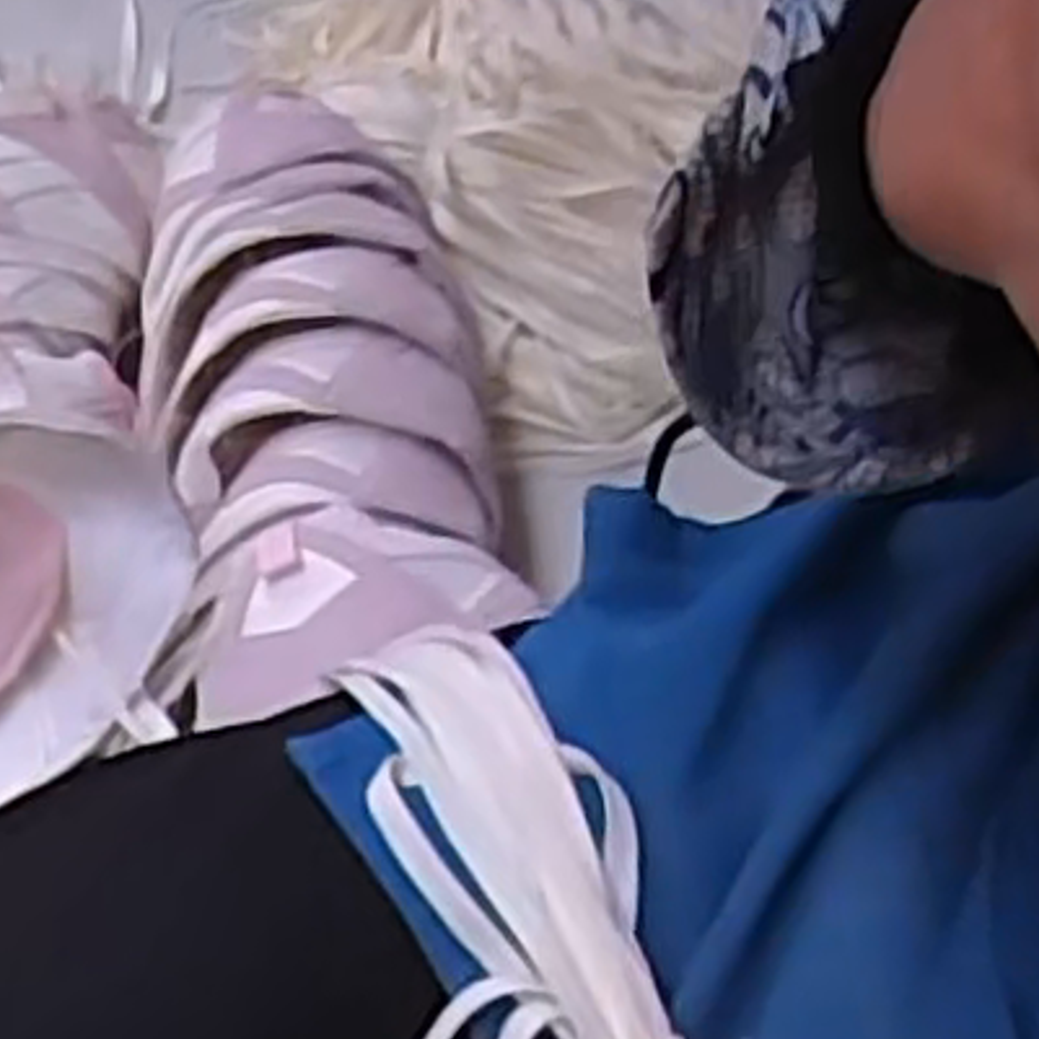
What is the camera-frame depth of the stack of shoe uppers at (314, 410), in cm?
74.3
